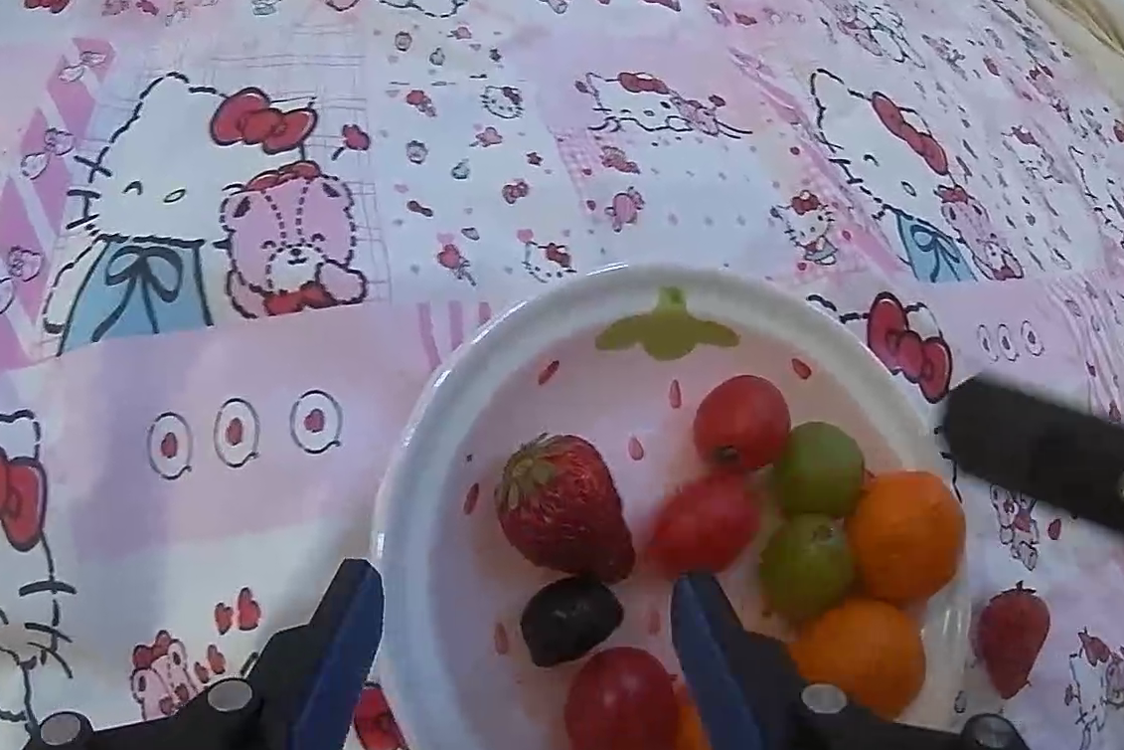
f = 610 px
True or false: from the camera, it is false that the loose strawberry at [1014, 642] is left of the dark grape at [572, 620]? True.
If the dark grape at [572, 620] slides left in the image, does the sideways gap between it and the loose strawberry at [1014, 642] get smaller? No.
